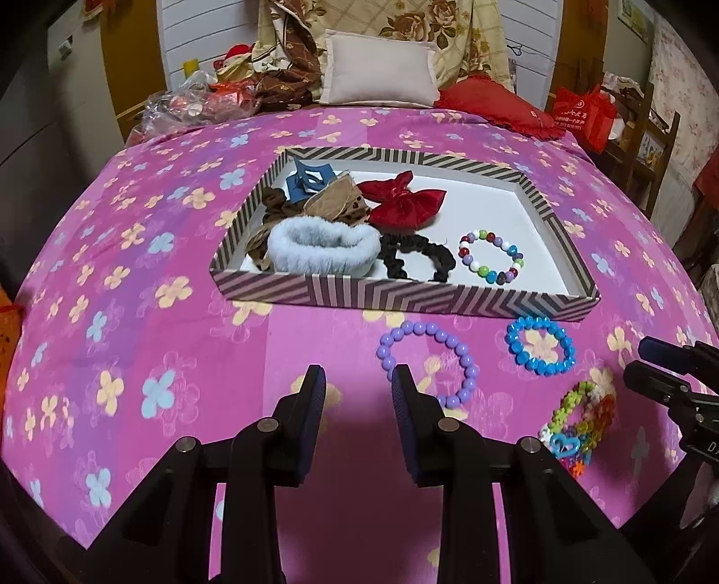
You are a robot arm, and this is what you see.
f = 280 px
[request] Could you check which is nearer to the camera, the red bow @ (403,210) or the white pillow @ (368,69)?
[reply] red bow
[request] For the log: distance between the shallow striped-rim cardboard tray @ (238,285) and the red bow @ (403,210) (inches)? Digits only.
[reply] 6.5
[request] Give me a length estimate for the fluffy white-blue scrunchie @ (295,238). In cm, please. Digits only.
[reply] 7.9
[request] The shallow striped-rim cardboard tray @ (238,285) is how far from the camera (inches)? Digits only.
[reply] 7.6
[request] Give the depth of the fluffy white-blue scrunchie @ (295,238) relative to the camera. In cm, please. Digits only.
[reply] 19.1
